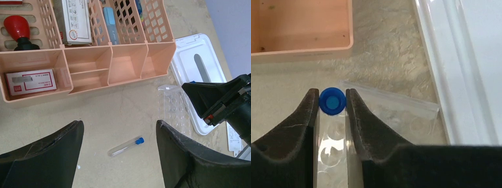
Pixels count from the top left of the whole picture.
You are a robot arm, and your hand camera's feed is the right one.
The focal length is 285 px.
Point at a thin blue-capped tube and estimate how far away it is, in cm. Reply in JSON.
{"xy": [333, 101], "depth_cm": 13.0}
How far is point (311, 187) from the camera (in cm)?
8.3
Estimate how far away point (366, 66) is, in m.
0.248
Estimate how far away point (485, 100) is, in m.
0.224
